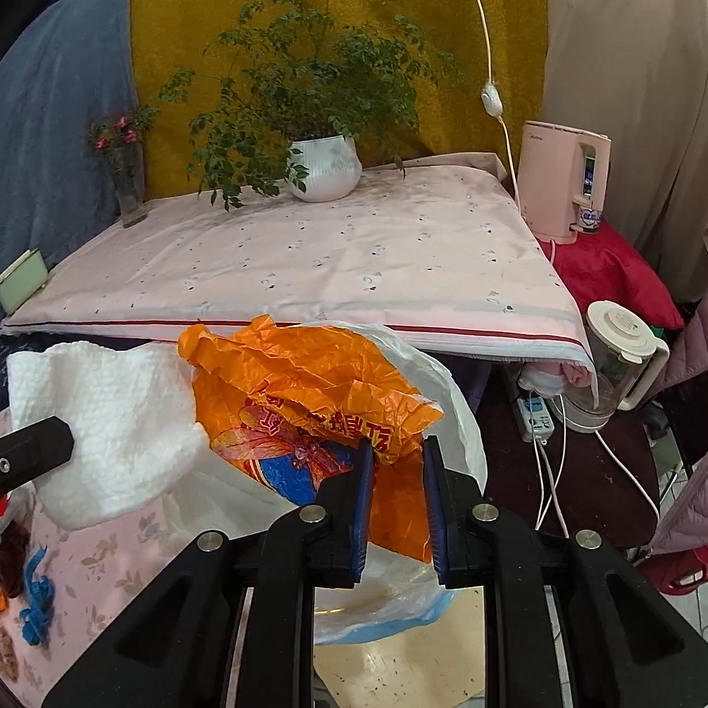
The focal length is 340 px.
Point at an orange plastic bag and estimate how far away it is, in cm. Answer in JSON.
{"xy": [274, 389], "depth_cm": 13.8}
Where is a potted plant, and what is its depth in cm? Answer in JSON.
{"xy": [310, 84], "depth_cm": 44.4}
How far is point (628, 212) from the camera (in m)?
0.728
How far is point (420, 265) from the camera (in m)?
0.388
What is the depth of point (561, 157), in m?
0.484
